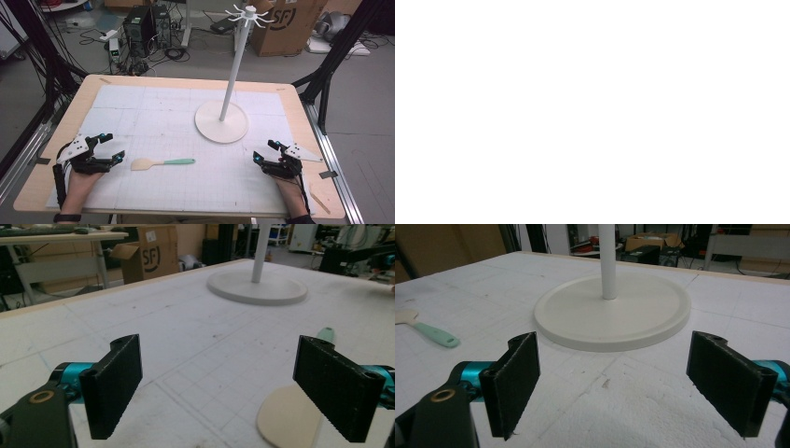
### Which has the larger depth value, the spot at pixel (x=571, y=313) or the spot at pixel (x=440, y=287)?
I'd go with the spot at pixel (x=440, y=287).

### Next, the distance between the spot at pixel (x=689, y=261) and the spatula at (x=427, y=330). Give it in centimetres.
Roughly 228.7 cm.

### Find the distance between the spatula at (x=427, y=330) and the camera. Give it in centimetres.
Somewhere near 27.2 cm.

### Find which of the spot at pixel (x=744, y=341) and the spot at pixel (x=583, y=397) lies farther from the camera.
The spot at pixel (x=744, y=341), I'd say.

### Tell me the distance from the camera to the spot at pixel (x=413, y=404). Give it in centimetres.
It's about 17.1 cm away.

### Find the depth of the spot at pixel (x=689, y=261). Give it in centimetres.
205.7 cm.

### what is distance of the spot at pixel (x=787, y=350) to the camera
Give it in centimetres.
It's about 18.1 cm away.

